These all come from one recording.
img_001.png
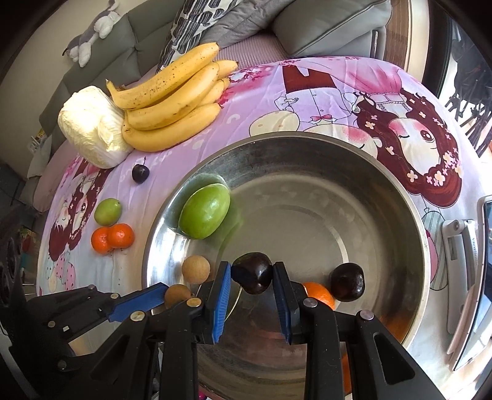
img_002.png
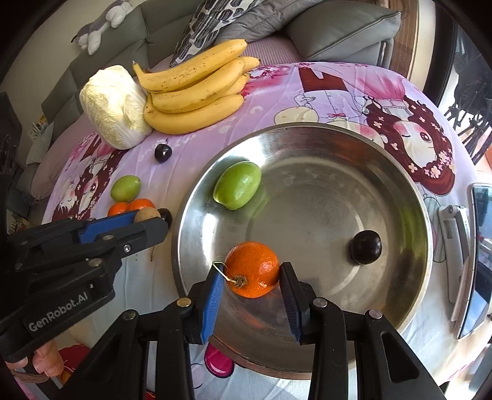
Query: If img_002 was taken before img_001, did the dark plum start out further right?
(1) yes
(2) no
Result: 1
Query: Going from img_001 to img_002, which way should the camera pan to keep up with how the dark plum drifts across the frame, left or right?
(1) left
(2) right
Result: 2
